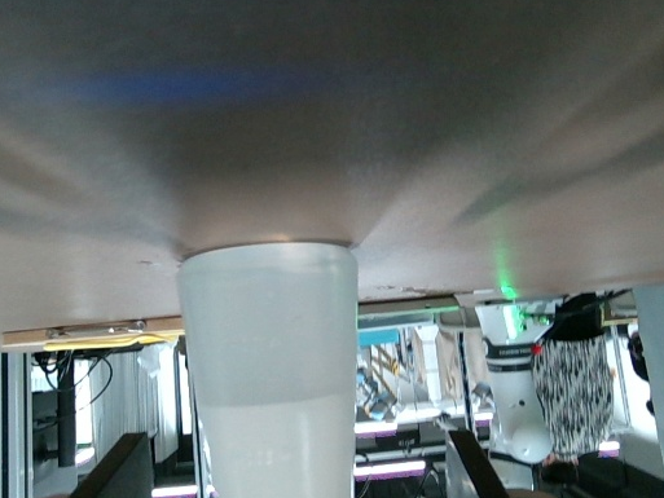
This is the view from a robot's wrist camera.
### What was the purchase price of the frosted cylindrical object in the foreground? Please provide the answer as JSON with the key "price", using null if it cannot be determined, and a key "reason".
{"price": null, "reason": "The purchase price cannot be determined from the photo."}

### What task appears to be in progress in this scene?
The gripper appears to be approaching the upright object in front of it, possibly in order to grasp it.

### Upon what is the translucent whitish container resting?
The translucent whitish container is resting on a greyish-brown tabletop, which appears upside down in this view.

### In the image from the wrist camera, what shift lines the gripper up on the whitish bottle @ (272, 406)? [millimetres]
10 millimeters left / 8 millimeters up

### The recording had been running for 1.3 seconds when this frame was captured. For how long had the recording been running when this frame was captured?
The recording had been running for 1.3 seconds.

